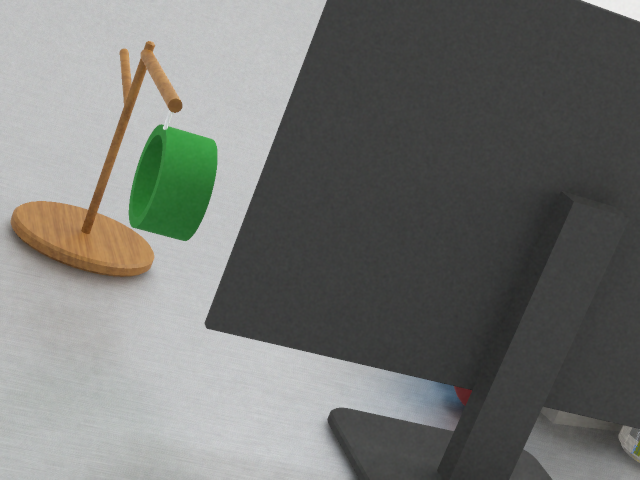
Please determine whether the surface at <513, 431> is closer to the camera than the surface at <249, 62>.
Yep
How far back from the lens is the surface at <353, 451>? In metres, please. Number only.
1.25
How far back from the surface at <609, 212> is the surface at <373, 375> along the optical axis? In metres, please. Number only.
0.27
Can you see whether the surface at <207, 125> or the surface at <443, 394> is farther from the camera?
surface at <207, 125>
